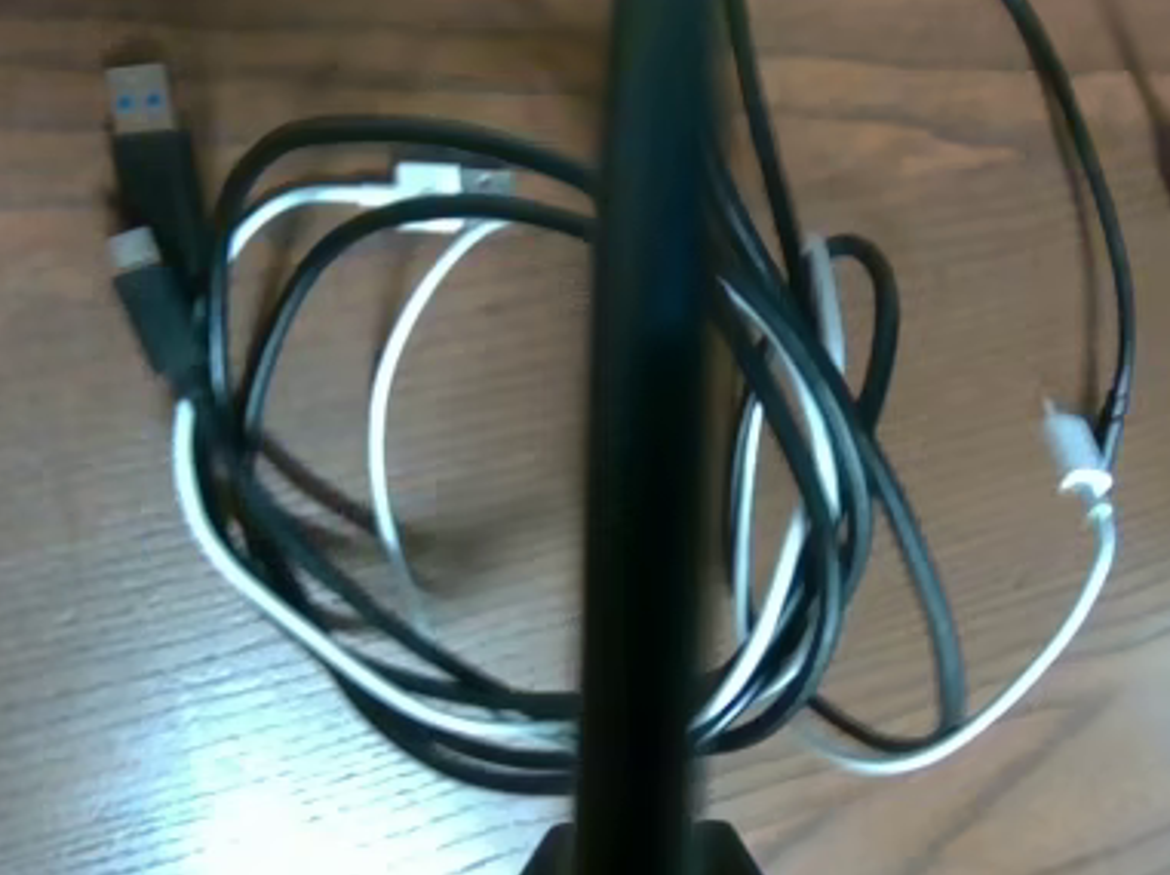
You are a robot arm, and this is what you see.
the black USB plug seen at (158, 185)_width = 0.015 m.
